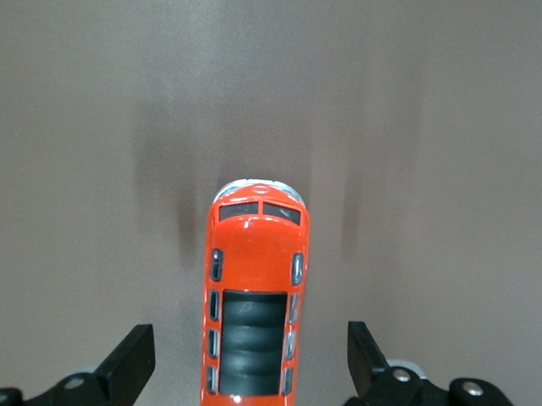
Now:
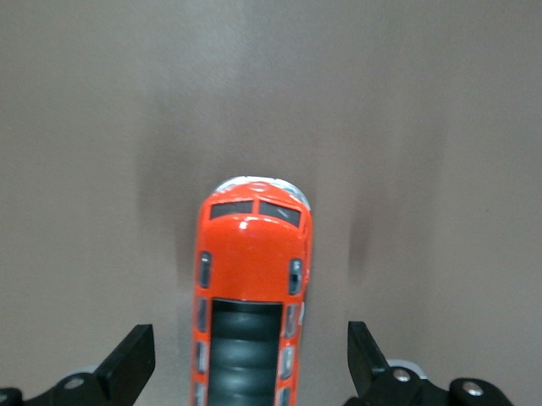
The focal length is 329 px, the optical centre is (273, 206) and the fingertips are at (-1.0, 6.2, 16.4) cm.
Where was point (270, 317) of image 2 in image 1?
[275, 305]
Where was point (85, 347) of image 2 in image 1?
[91, 341]
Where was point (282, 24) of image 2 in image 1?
[277, 39]
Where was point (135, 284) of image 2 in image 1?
[140, 280]
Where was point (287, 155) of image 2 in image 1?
[283, 158]
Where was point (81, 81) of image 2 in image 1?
[87, 90]
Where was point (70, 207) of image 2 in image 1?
[76, 209]
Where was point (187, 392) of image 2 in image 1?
[194, 378]
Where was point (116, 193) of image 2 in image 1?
[120, 195]
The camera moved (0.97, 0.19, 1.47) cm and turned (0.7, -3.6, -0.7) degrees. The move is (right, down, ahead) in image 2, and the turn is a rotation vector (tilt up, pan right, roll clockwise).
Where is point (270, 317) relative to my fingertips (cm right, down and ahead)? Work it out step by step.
In image 1: (275, 305)
Lens distortion: small
Corrected for the turn = (275, 305) rotated by (-0.7, 3.6, 0.7) degrees = (295, 310)
Parallax in x = 295 - 270 = 25 px
Pixels from centre = 295 - 273 = 22 px
Depth = (focal length × move right - pixels from centre × move ahead) / parallax = (329 × 0.97 - 22 × 1.47) / 25 = (319.13 - 32.34) / 25 = 286.79 / 25 = 11.5 cm
Right of the camera = (x - centre x) × depth / focal length = (270 - 273) × 11.5 / 329 = -0.1 cm
Down from the camera = (y - centre y) × depth / focal length = (317 - 206) × 11.5 / 329 = 3.9 cm
From the fingertips = (right, down, depth) - fingertips = (-0.1, 3.9, 11.5) - (-1.0, 6.2, 16.4) = (0.9, -2.3, -4.9) cm
Would closing now pinch that exact spot? no
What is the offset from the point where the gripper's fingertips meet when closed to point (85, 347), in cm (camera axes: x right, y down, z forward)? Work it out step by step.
In image 1: (91, 341)
Lens distortion: small
Corrected for the turn = (91, 341) rotated by (-0.7, 3.6, 0.7) degrees = (115, 339)
Parallax in x = 115 - 85 = 30 px
Pixels from centre = 115 - 273 = -158 px
Depth = (focal length × move right - pixels from centre × move ahead) / parallax = (329 × 0.97 - (-158) × 1.47) / 30 = (319.13 - (-232.26)) / 30 = 551.39 / 30 = 18.4 cm
Right of the camera ≈ -10.7 cm
Down from the camera ≈ 8.0 cm
From the fingertips = (right, down, depth) - fingertips = (-10.7, 8.0, 18.4) - (-1.0, 6.2, 16.4) = (-9.7, 1.8, 2.0) cm
Would closing now pinch that exact spot? no
